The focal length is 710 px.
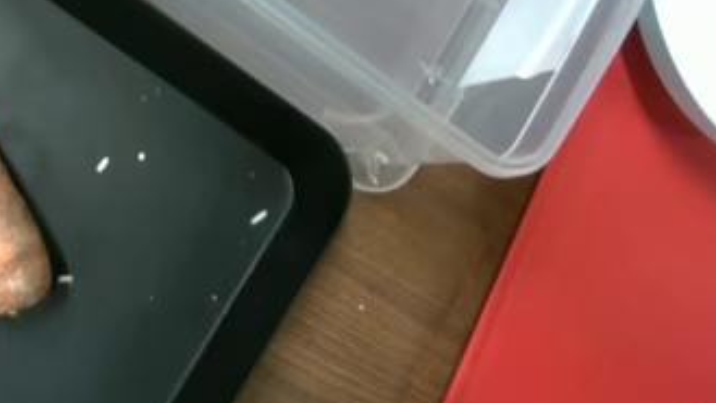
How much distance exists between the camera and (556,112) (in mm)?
232

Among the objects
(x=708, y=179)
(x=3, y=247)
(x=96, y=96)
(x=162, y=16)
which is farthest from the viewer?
(x=708, y=179)

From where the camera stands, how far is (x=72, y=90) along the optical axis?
0.874 feet

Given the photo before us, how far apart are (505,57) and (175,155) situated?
13.8 centimetres

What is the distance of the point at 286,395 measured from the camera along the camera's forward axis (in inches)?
11.73

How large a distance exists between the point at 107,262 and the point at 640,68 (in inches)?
11.18

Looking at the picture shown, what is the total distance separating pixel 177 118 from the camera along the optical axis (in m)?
0.281

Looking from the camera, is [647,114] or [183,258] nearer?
[183,258]

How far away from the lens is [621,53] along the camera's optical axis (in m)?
0.373

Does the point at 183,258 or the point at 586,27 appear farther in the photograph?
the point at 183,258

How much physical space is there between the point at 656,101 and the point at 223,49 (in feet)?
0.792

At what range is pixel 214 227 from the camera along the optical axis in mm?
286

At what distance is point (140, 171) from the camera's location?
0.904 feet

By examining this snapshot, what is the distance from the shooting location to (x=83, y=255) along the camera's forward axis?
0.266 meters

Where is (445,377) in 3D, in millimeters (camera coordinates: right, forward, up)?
(40, 328, -81)

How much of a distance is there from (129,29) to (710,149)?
0.311 meters

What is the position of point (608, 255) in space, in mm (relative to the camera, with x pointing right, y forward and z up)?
(127, 365, -28)

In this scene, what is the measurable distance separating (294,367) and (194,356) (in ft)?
0.144

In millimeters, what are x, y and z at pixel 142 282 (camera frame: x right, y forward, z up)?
(-85, 274, -32)

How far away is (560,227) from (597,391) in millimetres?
85

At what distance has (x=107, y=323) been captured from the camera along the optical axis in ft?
0.882

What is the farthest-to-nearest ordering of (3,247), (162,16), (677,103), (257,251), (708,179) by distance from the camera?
(708,179)
(677,103)
(257,251)
(162,16)
(3,247)

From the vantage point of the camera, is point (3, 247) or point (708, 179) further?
point (708, 179)
